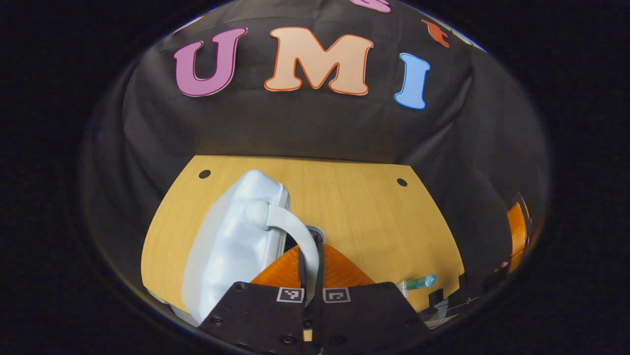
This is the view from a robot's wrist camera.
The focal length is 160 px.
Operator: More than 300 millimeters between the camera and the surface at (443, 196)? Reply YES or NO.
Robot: YES
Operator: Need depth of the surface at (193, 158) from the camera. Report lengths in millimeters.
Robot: 585 millimeters
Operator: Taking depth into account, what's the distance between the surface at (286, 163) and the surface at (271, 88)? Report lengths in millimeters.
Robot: 331 millimeters
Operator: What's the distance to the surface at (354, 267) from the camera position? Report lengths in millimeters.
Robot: 93 millimeters
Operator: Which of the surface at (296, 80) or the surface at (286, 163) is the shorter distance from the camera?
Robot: the surface at (296, 80)
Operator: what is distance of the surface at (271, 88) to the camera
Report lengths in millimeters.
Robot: 407 millimeters
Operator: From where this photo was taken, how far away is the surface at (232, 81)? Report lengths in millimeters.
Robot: 358 millimeters
